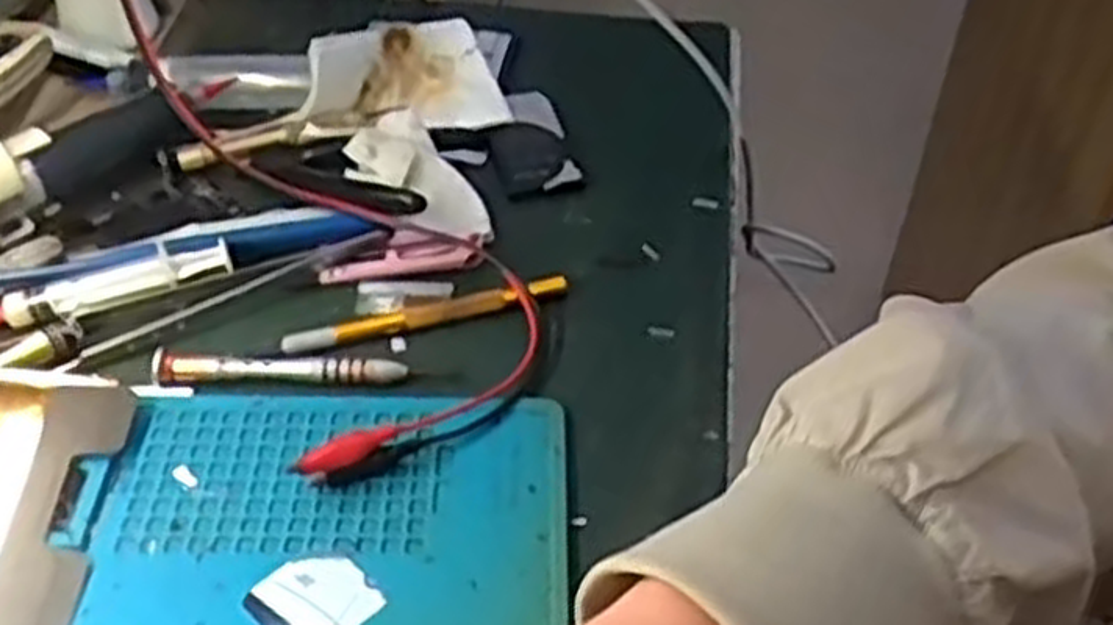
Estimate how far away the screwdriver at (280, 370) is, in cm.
44.3
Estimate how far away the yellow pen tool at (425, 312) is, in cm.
46.8
